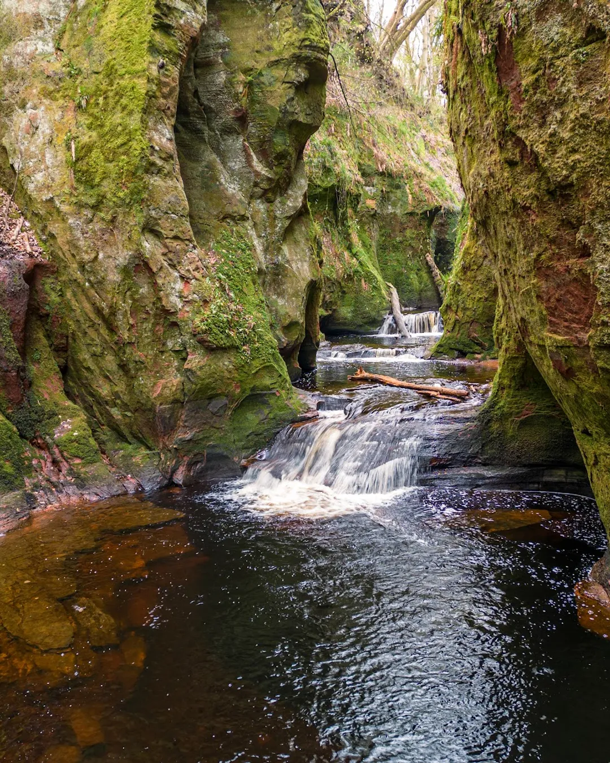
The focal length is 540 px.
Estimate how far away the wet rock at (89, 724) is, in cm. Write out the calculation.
Edges: (81, 707), (91, 746)
True size ≈ 22.9 cm
Apparent size = √((91 - 81)² + (746 - 707)²) = 40 px
Distance from the camera = focal length × true size / apparent size = 540 × 22.9 / 40 = 309.1 cm
